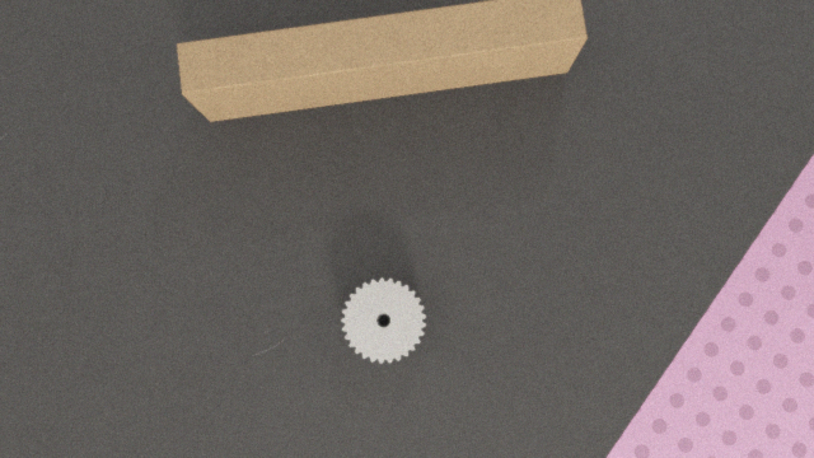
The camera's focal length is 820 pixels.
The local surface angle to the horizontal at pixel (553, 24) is 0°.
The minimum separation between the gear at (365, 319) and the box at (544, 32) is 11 cm.
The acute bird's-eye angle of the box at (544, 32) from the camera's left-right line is 8°.
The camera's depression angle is 83°.
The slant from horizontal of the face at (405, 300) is 0°.
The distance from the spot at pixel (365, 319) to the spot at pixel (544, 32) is 19 cm.
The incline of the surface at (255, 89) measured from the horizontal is 89°.
